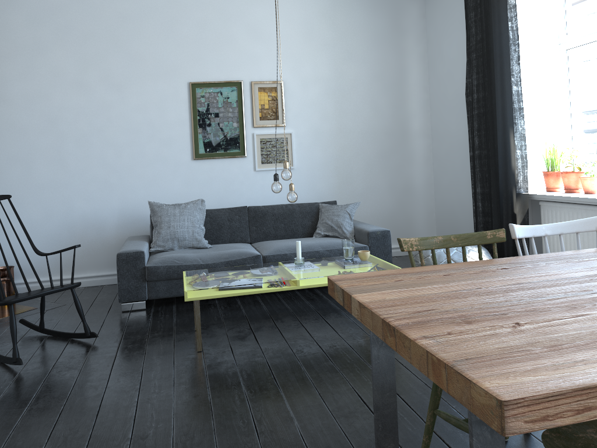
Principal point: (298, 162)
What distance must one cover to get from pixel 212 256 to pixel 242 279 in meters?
6.65

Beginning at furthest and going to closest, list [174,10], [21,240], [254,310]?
[174,10] > [21,240] > [254,310]

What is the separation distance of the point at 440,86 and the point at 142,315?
389cm

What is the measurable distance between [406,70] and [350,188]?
1.53 metres

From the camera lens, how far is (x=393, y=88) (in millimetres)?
5917

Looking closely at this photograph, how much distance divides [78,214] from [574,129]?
15.5 feet

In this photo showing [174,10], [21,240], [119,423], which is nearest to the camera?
[119,423]

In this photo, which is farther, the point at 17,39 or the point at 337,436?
the point at 17,39

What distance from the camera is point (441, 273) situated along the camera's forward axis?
1.80 m

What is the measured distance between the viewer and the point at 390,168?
5.90 m

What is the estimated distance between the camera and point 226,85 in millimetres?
5464

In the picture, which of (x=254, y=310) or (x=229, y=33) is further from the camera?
(x=229, y=33)

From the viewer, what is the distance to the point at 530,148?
455cm

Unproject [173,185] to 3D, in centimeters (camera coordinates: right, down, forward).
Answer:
(-130, 24, 533)

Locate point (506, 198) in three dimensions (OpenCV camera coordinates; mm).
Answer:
(1810, 307, 4470)

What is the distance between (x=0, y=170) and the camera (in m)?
4.96

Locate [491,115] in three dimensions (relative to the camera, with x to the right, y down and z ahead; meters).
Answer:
(1.74, -0.42, 4.63)

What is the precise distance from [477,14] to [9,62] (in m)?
4.49

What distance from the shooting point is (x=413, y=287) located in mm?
1629

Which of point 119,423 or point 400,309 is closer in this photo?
point 400,309

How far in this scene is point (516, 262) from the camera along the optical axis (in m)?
1.92

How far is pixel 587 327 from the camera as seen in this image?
119 centimetres

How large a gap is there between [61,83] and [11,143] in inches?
29.2
